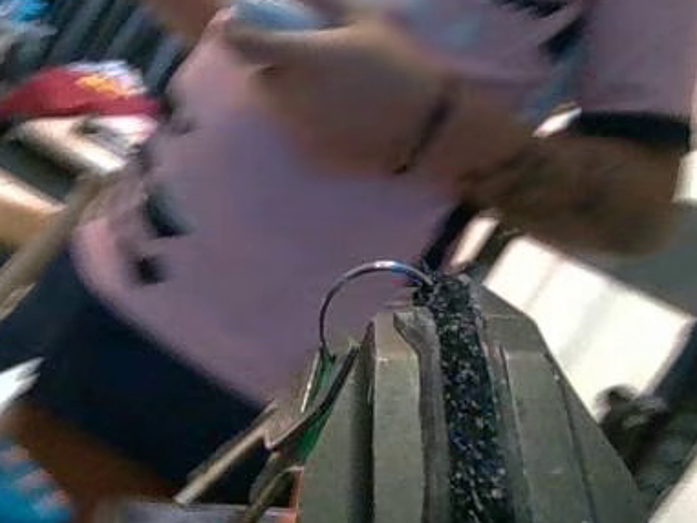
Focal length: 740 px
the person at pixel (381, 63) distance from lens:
434 mm
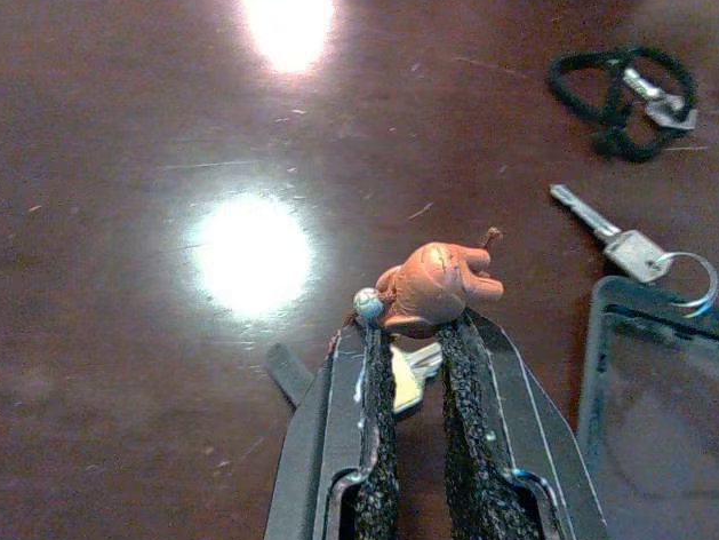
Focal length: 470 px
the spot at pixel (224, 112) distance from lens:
180 mm
